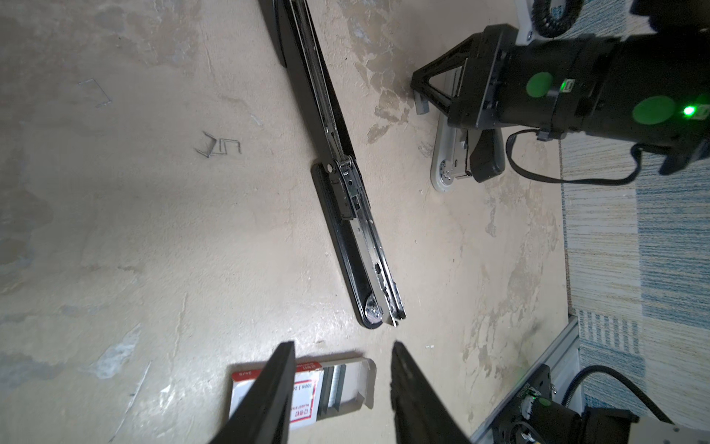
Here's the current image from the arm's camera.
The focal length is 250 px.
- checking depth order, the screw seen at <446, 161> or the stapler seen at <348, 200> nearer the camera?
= stapler
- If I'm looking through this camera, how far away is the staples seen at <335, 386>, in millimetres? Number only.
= 208
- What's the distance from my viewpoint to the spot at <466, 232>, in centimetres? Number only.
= 33.5
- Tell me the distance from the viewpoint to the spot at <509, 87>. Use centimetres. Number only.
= 18.8
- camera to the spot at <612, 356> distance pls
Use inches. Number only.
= 21.5
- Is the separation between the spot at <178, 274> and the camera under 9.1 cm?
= No.
